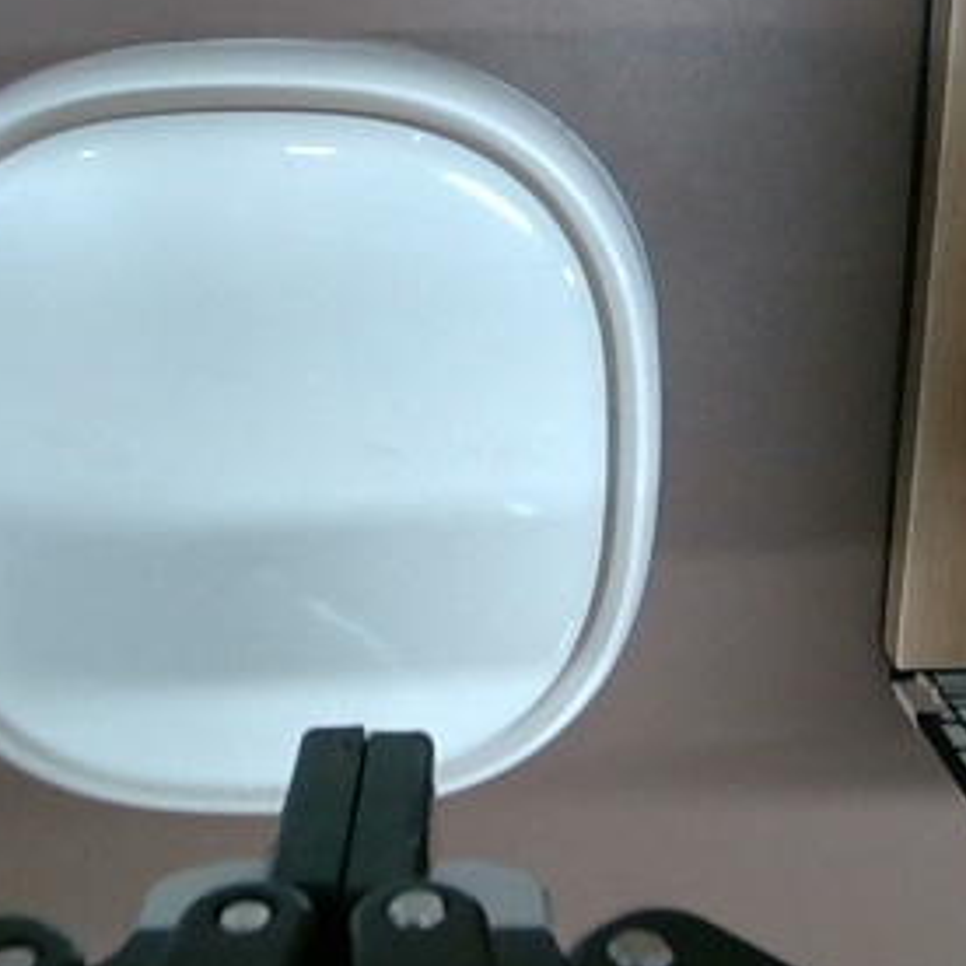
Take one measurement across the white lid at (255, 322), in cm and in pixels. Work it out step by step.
Real size ≈ 13.3 cm
Edge pixels: (255, 43), (255, 810)
Size in pixels = 810 - 43 = 767 px
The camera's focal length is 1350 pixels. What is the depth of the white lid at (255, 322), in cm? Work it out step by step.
Depth = focal length · real size / size in pixels = 1350 · 13.3 / 767 = 23.4 cm
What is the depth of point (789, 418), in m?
0.367
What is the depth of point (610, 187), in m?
0.225
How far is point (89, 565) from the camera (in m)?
0.228
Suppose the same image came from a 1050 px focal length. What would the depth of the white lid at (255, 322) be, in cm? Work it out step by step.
Depth = focal length · real size / size in pixels = 1050 · 13.3 / 767 = 18.2 cm
